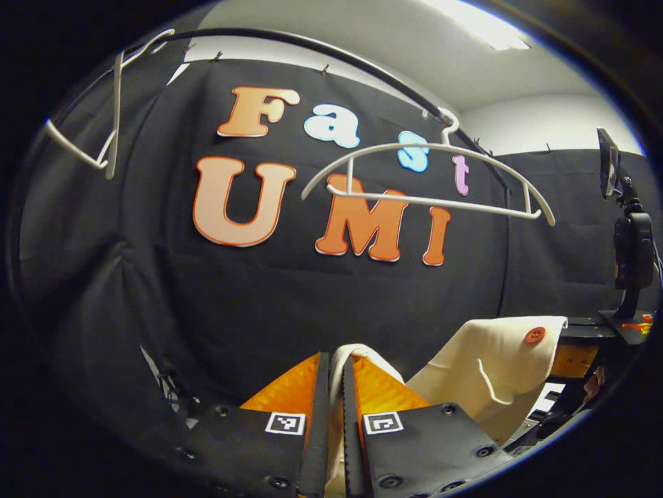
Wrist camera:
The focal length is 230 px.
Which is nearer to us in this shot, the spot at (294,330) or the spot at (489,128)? spot at (294,330)
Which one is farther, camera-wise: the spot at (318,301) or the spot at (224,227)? spot at (318,301)
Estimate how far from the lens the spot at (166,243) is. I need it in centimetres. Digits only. 56.7
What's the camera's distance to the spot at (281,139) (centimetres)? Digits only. 64.8
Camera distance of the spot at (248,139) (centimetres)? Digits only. 61.2
